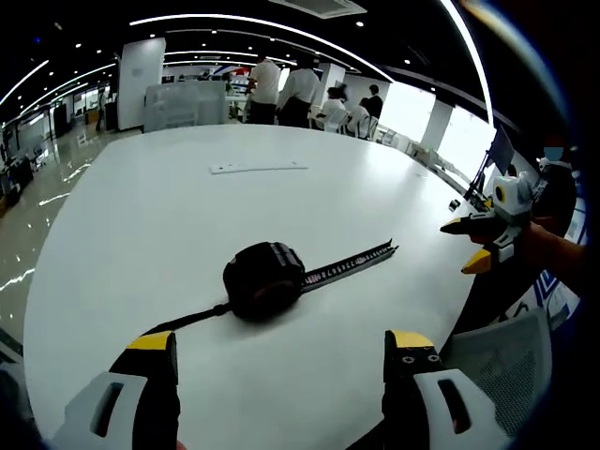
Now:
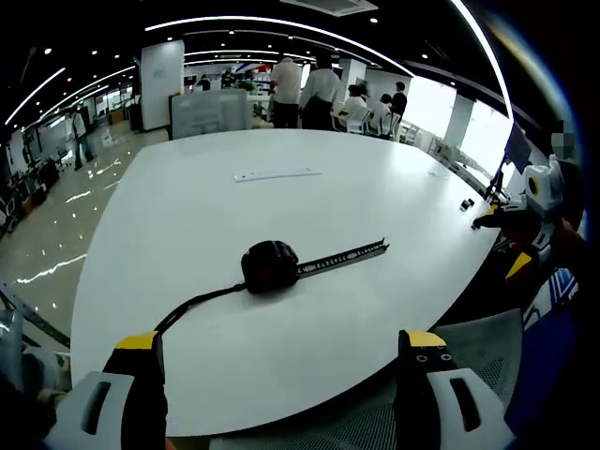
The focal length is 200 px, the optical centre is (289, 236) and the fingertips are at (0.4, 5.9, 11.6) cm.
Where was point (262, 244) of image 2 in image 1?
[256, 247]
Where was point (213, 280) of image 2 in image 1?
[188, 303]
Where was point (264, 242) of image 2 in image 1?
[259, 244]
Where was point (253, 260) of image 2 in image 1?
[241, 270]
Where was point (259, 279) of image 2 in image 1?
[252, 298]
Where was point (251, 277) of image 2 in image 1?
[239, 295]
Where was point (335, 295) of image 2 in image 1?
[348, 313]
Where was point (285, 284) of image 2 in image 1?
[287, 302]
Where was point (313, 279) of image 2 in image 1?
[318, 293]
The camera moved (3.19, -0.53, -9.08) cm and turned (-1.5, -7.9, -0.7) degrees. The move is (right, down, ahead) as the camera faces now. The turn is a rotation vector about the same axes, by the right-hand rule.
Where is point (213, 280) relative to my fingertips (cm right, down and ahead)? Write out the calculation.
Same point in image 1: (188, 303)
Lens distortion: large, but it mostly cancels out here
With the camera's turn undone = (188, 303) rotated by (1.5, 7.9, 0.7) degrees = (220, 293)
Disparity in y = 293 − 280 = 13 px
Pixels from centre = 293 − 236 = 57 px
Depth = (focal length × move down − pixels from centre × move ahead) ÷ disparity = (200 × (-0.53) − 57 × (-9.08)) ÷ 13 = (-106 − (-517.56)) ÷ 13 = 411.56 ÷ 13 = 31.7 cm
Right of the camera ≈ -12.9 cm
Down from the camera ≈ 7.5 cm
From the fingertips = (right, down, depth) − fingertips = (-12.9, 7.5, 31.7) − (0.4, 5.9, 11.6) = (-13.3, 1.6, 20.1) cm
Between the fingers? no
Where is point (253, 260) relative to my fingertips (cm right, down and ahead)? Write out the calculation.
Same point in image 1: (241, 270)
Lens distortion: small
With the camera's turn undone = (241, 270) rotated by (1.5, 7.9, 0.7) degrees = (269, 264)
Disparity in x = 269 − 253 = 16 px
Pixels from centre = 269 − 289 = -20 px
Depth = (focal length × move right − pixels from centre × move ahead) ÷ disparity = (200 × 3.19 − (-20) × (-9.08)) ÷ 16 = (638 − 181.6) ÷ 16 = 456.4 ÷ 16 = 28.5 cm
Right of the camera = (x − centre x) × depth ÷ focal length = (253 − 289) × 28.5 ÷ 200 = -5.1 cm
Down from the camera = (y − centre y) × depth ÷ focal length = (260 − 236) × 28.5 ÷ 200 = 3.4 cm
From the fingertips = (right, down, depth) − fingertips = (-5.1, 3.4, 28.5) − (0.4, 5.9, 11.6) = (-5.5, -2.5, 16.9) cm
Between the fingers? no
